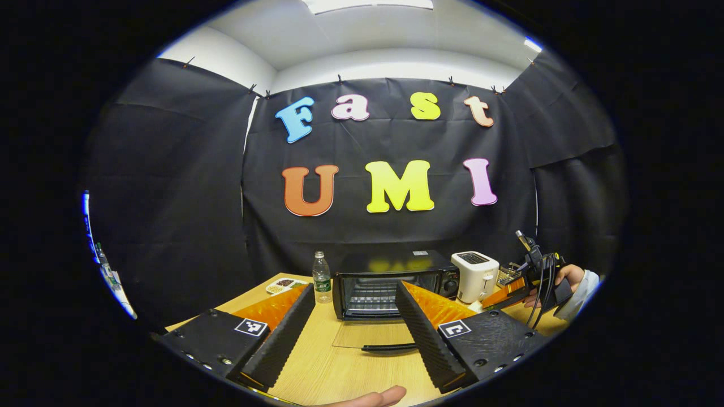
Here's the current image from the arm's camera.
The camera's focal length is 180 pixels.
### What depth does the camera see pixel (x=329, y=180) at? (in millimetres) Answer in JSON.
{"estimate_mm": 893}

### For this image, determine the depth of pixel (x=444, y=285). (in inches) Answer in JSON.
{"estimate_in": 14.7}

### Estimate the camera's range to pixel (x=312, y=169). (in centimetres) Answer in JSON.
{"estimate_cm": 91.1}

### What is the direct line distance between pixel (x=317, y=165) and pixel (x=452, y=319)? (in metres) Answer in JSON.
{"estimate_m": 0.938}

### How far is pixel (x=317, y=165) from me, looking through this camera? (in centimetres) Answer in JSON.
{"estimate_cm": 91.0}

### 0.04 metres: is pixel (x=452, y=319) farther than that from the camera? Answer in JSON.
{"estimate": true}

